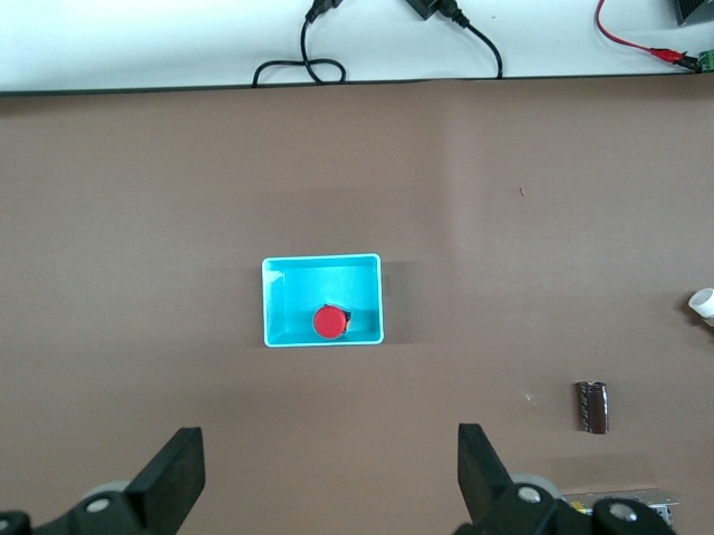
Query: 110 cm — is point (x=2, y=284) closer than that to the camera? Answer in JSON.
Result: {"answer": true}
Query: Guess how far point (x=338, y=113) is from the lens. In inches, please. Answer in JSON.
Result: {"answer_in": 23.7}
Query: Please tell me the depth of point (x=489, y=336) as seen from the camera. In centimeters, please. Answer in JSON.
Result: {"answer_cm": 57.6}
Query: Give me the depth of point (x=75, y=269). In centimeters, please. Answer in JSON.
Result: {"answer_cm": 60.9}
